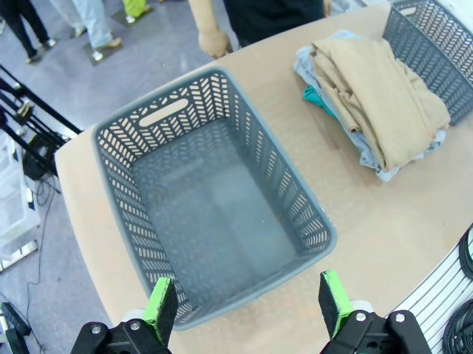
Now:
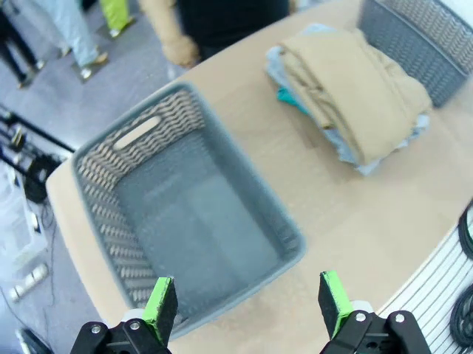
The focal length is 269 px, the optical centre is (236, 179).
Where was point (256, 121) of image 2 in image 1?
[281, 117]
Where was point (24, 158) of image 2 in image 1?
[26, 131]
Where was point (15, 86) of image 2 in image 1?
[24, 61]
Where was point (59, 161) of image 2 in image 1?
[62, 140]
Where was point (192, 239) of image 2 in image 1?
[208, 227]
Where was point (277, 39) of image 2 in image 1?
[307, 40]
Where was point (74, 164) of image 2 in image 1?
[95, 135]
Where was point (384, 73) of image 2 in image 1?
[409, 85]
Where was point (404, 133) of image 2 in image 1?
[424, 146]
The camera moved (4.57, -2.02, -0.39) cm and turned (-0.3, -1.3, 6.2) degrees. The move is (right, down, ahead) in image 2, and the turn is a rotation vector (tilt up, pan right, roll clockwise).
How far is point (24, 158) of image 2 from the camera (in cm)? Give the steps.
In image 1: (26, 131)
Lens distortion: too large to triangulate
Depth ≈ 162.0 cm
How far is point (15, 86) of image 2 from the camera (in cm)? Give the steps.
In image 1: (24, 61)
Lens distortion: too large to triangulate
Depth ≈ 194.4 cm
